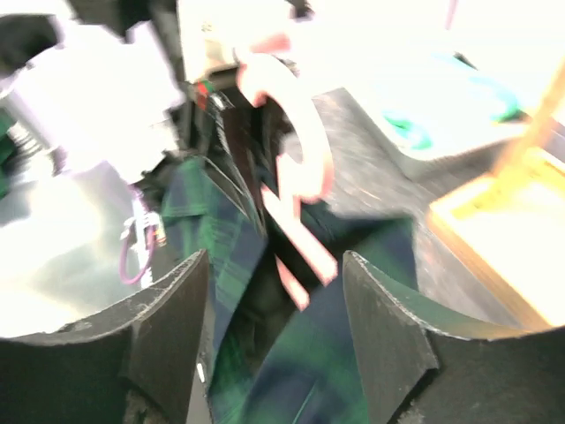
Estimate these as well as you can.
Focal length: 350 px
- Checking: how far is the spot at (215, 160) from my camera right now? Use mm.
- I'd say 278 mm.
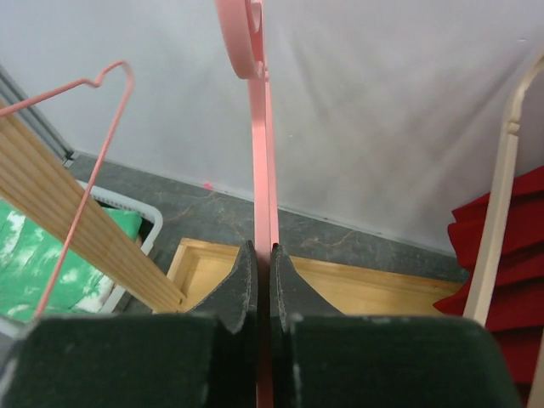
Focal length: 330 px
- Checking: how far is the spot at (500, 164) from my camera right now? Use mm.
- I'd say 272 mm.
